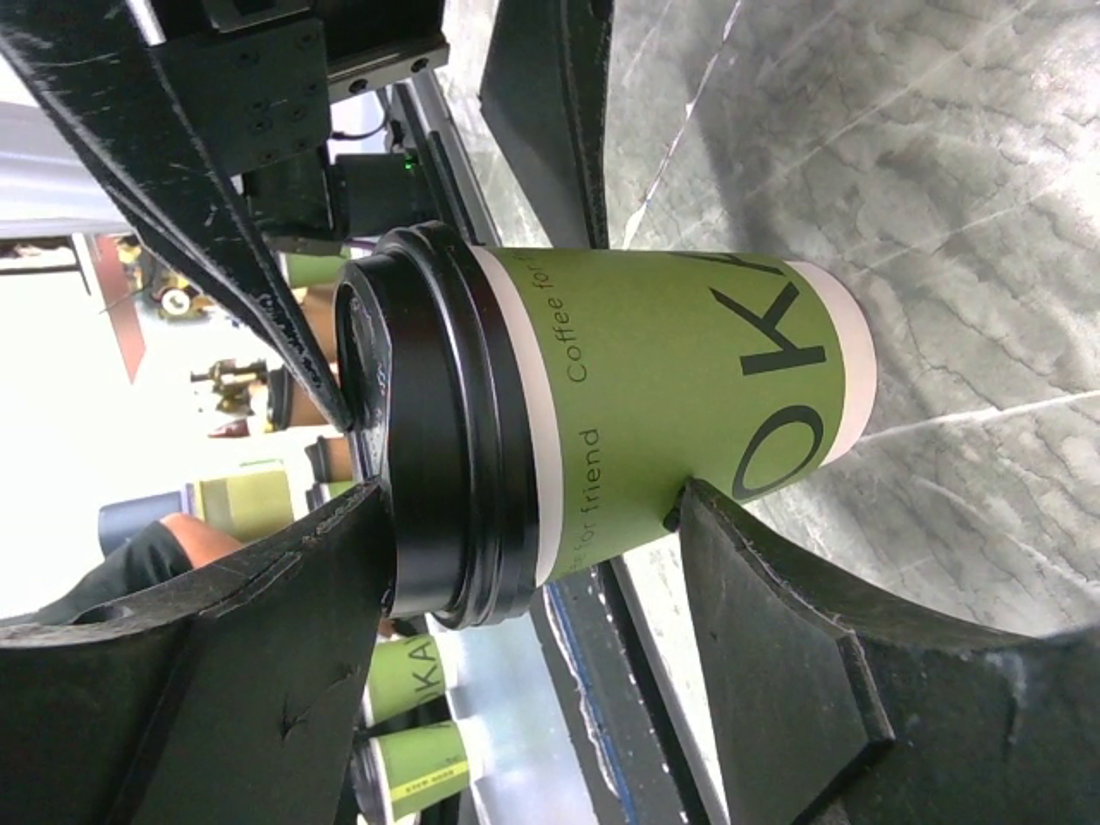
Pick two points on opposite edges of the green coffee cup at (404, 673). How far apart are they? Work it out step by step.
True span: about 7.2 cm
Endpoints: (392, 642), (418, 706)
Span in the image = sqrt((418 - 392)^2 + (706 - 642)^2) = 69 px
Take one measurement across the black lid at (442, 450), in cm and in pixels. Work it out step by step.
True span: about 8.0 cm
Endpoints: (403, 230), (474, 622)
Span in the image = sqrt((474 - 403)^2 + (622 - 230)^2) = 398 px
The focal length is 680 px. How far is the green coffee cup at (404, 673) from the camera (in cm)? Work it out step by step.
Depth = focal length * true span / span in the image = 680 * 7.2 / 69 = 71.0 cm
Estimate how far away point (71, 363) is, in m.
2.622
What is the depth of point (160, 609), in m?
0.077
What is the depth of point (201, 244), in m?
0.138
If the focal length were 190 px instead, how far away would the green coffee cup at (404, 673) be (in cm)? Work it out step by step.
Depth = focal length * true span / span in the image = 190 * 7.2 / 69 = 19.8 cm
